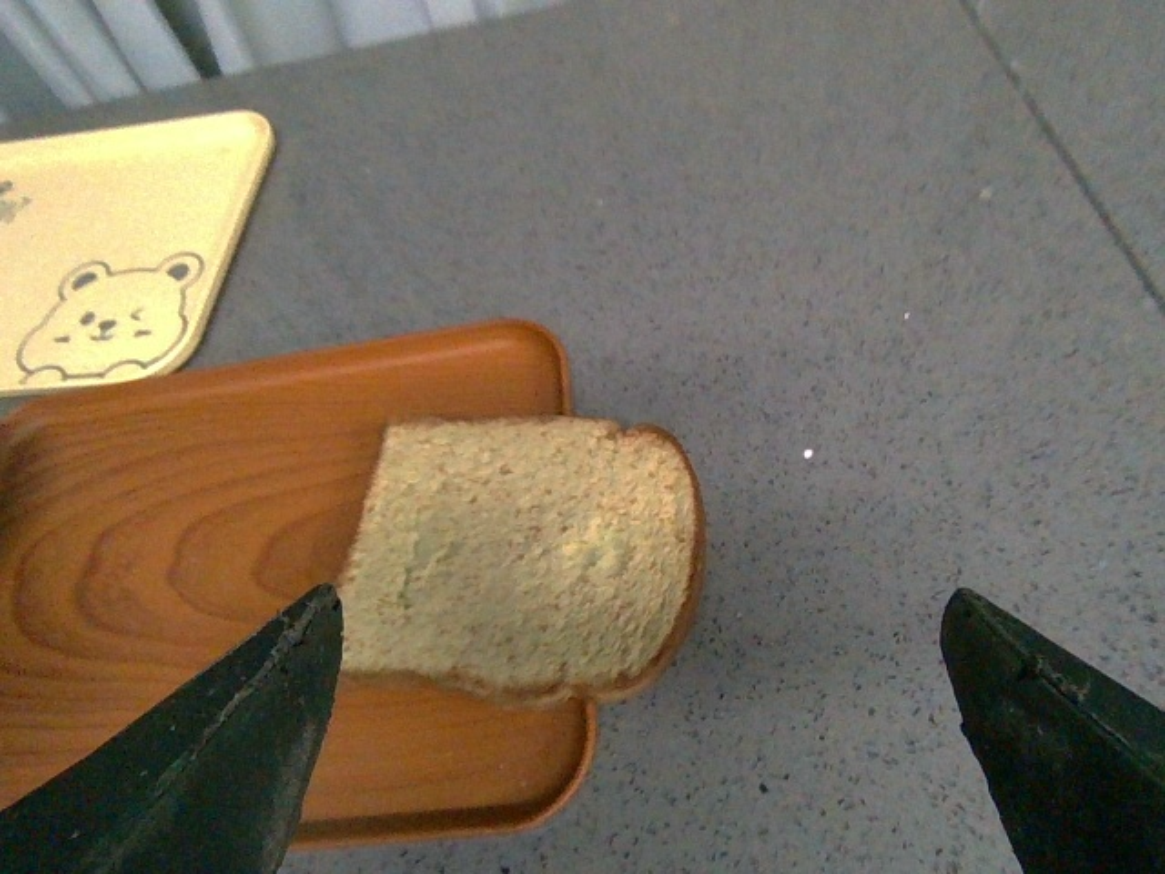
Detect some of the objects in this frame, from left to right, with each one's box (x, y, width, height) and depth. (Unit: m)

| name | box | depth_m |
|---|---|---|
| brown wooden tray | [0, 322, 597, 523] | 0.332 |
| yellow bear cutting board | [0, 111, 273, 284] | 0.450 |
| bread slice | [339, 417, 364, 286] | 0.262 |

